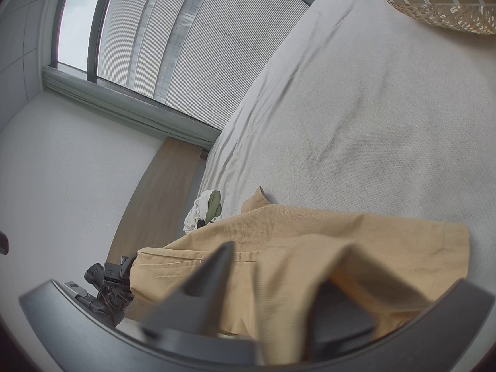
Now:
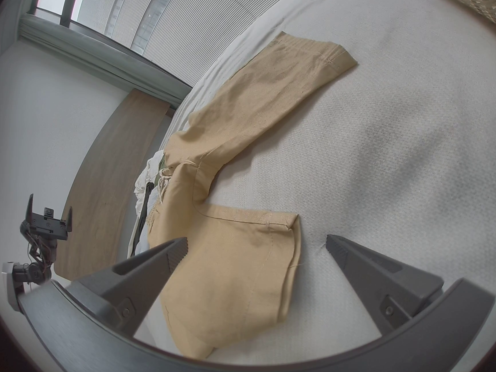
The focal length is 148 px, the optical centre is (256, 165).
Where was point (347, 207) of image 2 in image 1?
[375, 205]
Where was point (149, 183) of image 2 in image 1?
[199, 221]
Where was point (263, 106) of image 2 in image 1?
[305, 148]
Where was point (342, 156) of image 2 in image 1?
[367, 176]
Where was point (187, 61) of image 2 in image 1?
[213, 108]
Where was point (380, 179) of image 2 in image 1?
[390, 185]
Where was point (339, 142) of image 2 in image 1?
[364, 168]
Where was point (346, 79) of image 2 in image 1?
[361, 124]
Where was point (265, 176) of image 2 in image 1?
[320, 198]
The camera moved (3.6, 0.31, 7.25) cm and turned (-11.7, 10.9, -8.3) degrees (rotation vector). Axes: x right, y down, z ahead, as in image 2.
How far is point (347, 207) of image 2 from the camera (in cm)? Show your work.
In image 1: (375, 205)
Lens distortion: too large to triangulate
Depth by eye ≈ 7.5 cm
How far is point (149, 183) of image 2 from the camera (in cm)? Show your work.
In image 1: (199, 221)
Lens distortion: too large to triangulate
Depth by eye ≈ 48.6 cm
